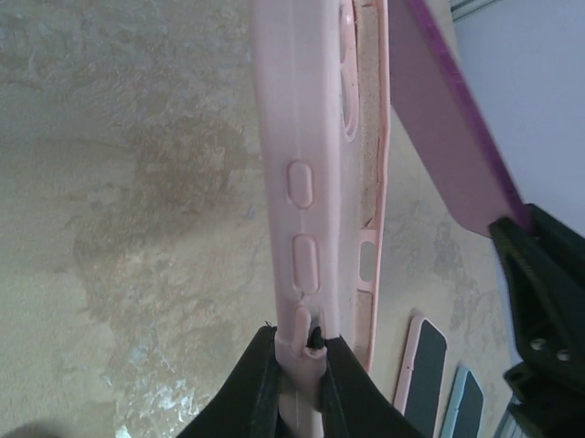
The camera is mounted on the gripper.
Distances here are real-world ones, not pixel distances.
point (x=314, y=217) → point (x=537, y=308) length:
17 cm
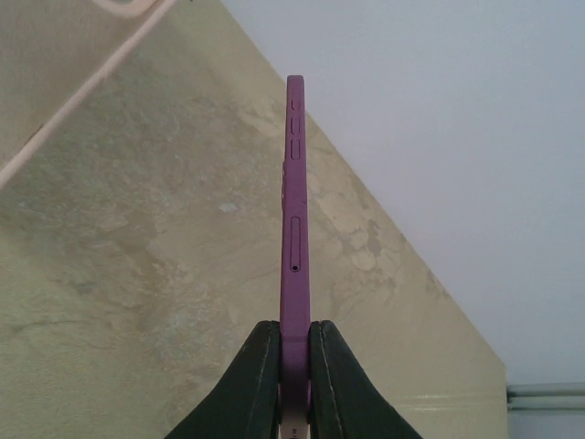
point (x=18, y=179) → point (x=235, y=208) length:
14 cm
